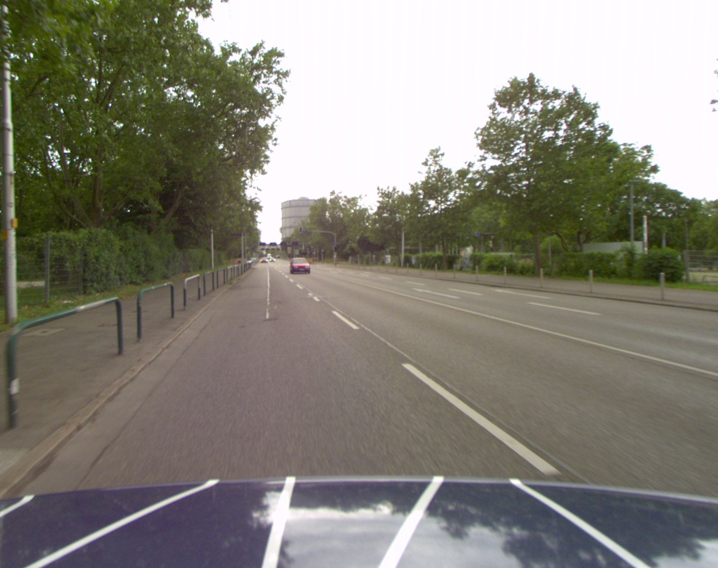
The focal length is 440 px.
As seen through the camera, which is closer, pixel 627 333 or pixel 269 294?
pixel 627 333

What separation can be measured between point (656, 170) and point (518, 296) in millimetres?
36557

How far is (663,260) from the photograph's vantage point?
21.4 meters

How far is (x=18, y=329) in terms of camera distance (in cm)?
839

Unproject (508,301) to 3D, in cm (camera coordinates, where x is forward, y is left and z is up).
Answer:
(1650, -507, -58)

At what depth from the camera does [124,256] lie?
706 inches

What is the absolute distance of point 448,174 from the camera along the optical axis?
135 ft

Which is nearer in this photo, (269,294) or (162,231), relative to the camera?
(269,294)

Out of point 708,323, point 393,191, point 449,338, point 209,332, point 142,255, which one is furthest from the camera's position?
point 393,191

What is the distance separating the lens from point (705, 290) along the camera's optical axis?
1905cm

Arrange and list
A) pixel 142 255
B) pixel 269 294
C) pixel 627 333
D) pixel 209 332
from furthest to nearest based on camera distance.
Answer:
pixel 142 255 > pixel 269 294 > pixel 627 333 > pixel 209 332

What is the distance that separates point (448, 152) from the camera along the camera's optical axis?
4066cm

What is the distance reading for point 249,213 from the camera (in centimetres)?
4833

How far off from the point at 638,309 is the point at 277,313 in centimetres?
1113

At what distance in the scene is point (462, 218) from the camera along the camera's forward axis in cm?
3981

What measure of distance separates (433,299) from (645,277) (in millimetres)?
11591

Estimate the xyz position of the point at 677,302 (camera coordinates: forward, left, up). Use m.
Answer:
(16.53, -10.37, -0.53)

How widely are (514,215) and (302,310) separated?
18287mm

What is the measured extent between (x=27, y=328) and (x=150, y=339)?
3.23m

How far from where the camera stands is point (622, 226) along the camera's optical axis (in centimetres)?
4419

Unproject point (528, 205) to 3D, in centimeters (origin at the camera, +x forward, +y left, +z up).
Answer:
(2712, -951, 460)

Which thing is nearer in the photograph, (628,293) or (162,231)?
(628,293)

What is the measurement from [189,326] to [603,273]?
2211cm
